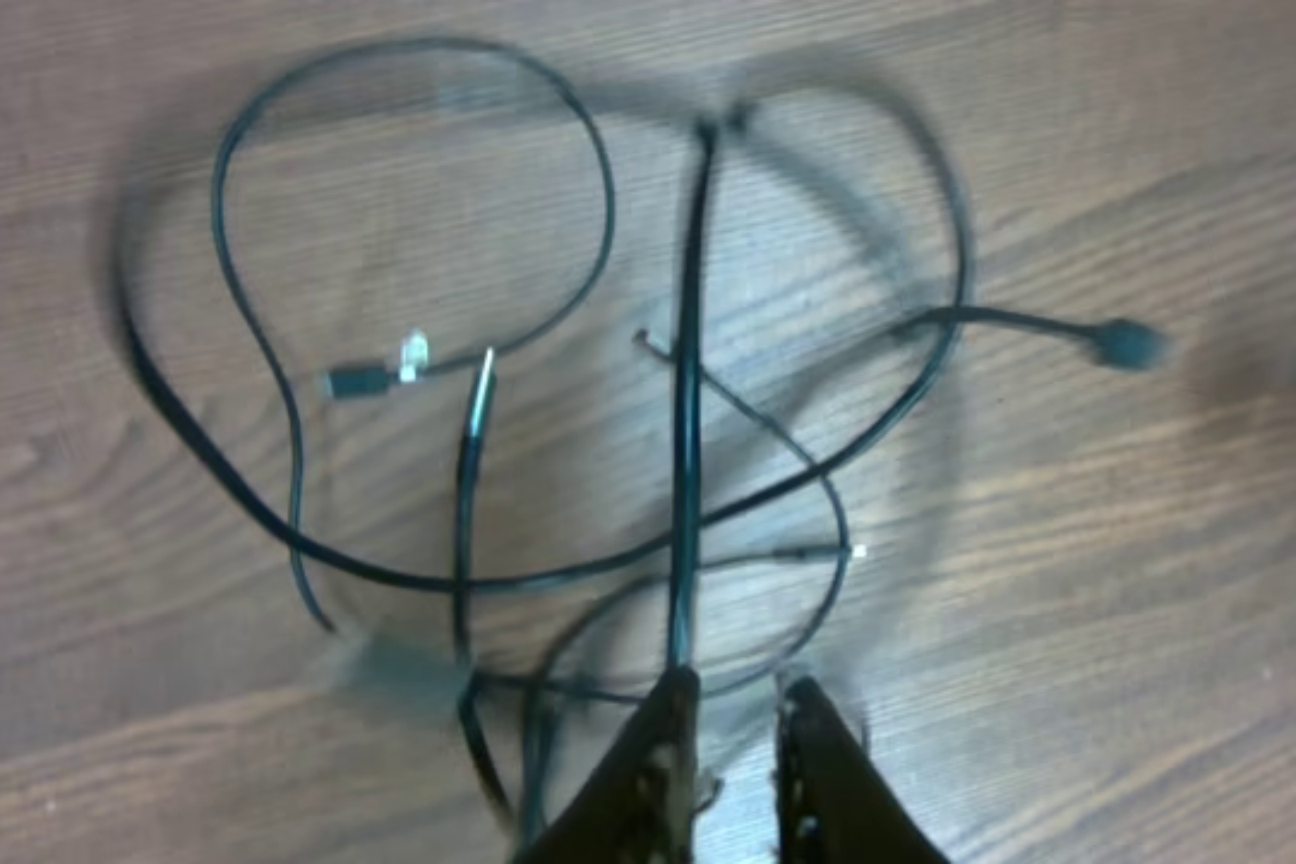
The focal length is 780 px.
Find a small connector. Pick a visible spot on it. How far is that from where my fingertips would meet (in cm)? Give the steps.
Where the fingertips would meet: pixel (740, 709), depth ≈ 9.5 cm
Small connector: pixel (358, 380), depth ≈ 32.6 cm
Forward = object depth - fingertip depth = 32.6 - 9.5 = 23.1 cm
Right of the fingertips ≈ -16.2 cm
Down from the fingertips ≈ -5.6 cm
Distance = sqrt(forward^2 + right^2 + down^2) = sqrt(23.1^2 + (-16.2)^2 + (-5.6)^2) = 28.8 cm
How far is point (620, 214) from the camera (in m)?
0.340
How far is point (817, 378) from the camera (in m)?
0.357
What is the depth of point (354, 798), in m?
0.334
